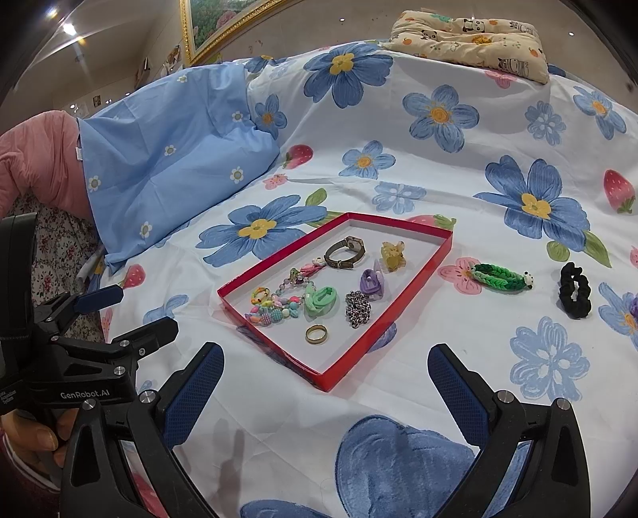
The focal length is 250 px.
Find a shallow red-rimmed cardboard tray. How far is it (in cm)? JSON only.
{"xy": [390, 229], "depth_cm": 40.6}
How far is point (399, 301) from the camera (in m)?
0.241
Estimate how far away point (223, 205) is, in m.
0.626
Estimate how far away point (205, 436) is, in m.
0.145
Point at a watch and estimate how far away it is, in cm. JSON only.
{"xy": [353, 243], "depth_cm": 37.8}
